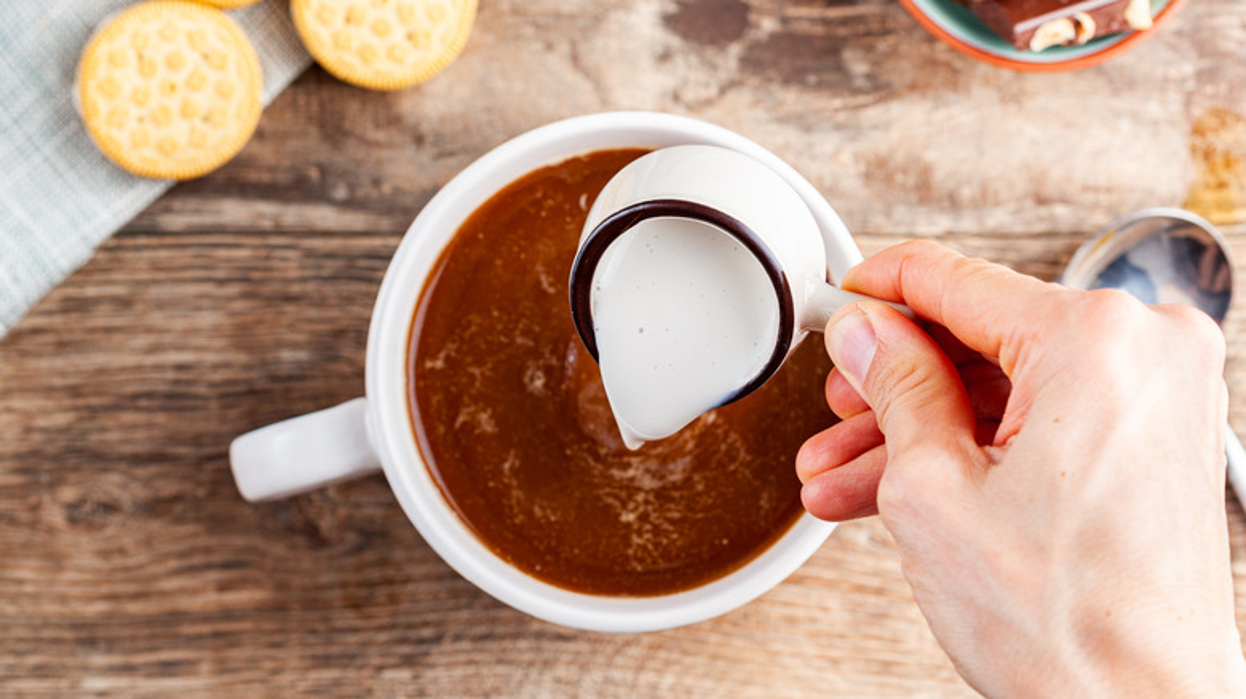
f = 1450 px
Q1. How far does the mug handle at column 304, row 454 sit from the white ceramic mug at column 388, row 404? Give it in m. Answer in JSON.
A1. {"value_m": 0.024}

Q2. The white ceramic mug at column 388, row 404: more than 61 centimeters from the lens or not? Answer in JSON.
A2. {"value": false}

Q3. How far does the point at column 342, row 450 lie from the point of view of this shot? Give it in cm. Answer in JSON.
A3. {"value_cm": 35.2}

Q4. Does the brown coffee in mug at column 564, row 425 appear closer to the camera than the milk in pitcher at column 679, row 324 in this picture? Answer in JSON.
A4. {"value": false}

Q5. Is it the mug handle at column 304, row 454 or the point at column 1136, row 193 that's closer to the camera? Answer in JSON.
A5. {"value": "mug handle at column 304, row 454"}

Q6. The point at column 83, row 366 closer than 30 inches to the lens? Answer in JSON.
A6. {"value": true}

